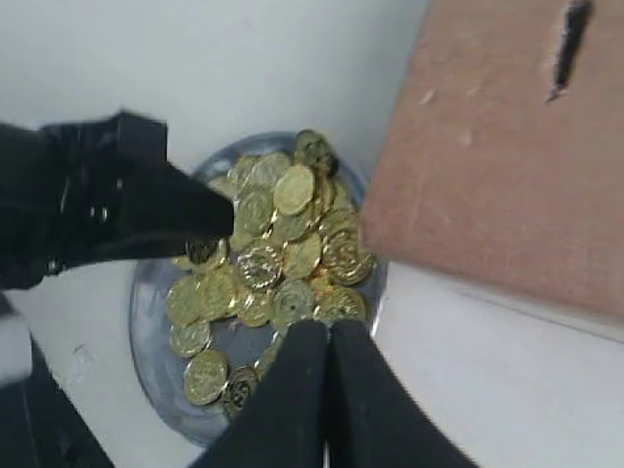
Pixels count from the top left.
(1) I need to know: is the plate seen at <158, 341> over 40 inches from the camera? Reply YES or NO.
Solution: NO.
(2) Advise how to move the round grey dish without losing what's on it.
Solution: Keep it level and move slowly.
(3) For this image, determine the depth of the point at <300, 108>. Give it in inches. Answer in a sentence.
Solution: I'd estimate 17.9 inches.
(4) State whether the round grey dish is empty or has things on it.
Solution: It has things on it.
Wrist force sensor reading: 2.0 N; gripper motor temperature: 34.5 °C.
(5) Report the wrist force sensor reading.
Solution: 2.0 N
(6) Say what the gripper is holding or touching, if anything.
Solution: The gripper's dark fingers are over the gold coins, but it isn't clear whether they are touching any.
